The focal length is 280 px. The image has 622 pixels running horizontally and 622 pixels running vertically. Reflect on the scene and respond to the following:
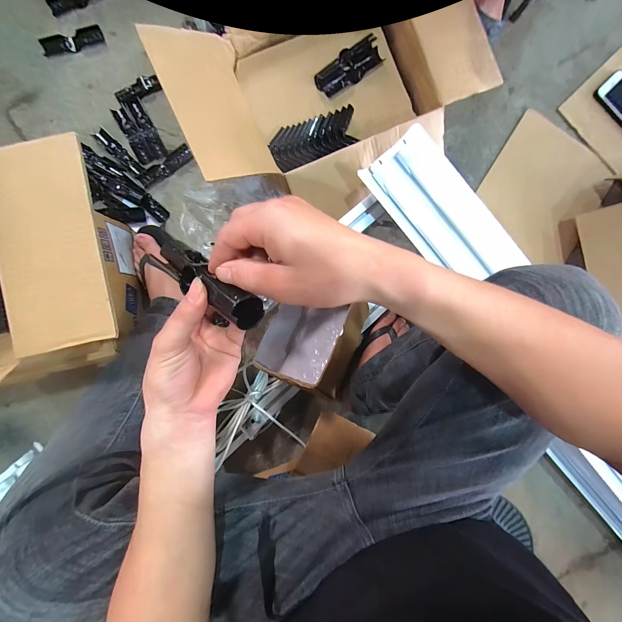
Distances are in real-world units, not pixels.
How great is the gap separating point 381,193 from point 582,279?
285mm

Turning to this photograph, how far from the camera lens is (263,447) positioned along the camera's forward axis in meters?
0.637

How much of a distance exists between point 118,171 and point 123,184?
0.103 feet

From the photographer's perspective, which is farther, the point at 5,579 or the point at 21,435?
the point at 21,435

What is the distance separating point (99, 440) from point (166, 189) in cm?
52.6

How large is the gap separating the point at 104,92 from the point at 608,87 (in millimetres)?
1155

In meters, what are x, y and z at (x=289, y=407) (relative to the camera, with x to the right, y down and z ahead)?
(-0.049, 0.219, 0.639)

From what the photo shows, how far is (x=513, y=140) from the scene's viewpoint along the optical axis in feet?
2.106

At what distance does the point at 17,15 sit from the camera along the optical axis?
59.4cm

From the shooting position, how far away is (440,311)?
0.185 meters

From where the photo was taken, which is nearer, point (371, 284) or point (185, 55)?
point (371, 284)

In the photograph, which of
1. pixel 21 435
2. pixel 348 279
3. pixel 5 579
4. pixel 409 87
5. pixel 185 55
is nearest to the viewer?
pixel 348 279

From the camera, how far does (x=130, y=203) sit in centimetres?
62.6

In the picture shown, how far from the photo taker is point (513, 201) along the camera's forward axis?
25.48 inches

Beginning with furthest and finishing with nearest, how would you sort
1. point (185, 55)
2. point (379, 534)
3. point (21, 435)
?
point (21, 435) > point (185, 55) > point (379, 534)

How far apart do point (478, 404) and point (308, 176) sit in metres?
0.444

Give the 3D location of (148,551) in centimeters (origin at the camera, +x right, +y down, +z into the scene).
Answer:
(-13.3, 19.6, 22.9)

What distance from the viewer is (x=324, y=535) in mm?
314

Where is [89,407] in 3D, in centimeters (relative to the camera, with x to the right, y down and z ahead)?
(-29.4, 12.8, 37.1)

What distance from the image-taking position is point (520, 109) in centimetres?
65.7

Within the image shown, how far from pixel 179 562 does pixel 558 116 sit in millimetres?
1068

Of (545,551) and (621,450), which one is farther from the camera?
(545,551)

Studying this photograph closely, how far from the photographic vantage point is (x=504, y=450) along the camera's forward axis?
0.282m
